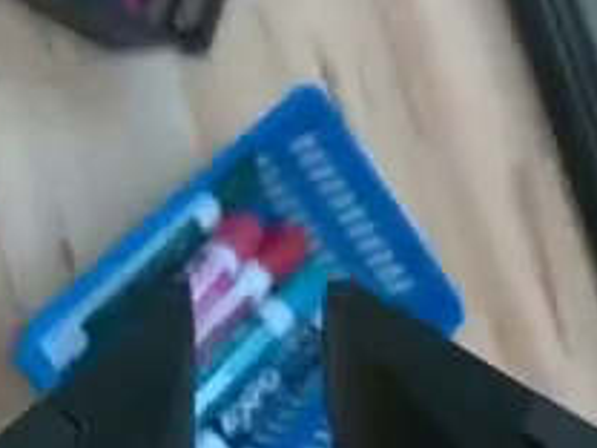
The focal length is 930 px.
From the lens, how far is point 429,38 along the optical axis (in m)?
0.48

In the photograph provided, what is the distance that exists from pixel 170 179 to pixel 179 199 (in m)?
0.06

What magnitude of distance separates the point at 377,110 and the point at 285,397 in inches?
6.02

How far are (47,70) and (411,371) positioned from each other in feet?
0.96

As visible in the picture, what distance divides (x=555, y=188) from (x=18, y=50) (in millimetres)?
308

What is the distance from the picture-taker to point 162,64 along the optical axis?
1.244 feet

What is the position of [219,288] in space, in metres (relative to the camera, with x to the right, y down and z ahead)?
(-0.031, 0.024, 0.351)

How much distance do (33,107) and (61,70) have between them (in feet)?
0.07

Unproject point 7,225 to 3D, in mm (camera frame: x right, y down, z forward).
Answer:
(-105, 1, 326)

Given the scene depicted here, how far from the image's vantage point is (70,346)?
1.032ft

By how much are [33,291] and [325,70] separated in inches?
7.05

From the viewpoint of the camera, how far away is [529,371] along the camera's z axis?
1.592ft

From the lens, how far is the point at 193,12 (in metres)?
0.34

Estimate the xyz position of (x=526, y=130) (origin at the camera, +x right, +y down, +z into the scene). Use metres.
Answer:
(0.120, -0.051, 0.518)

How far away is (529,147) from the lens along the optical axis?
0.52m

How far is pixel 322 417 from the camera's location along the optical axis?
35.7cm

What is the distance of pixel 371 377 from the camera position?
0.09m

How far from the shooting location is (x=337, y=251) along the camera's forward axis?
389mm
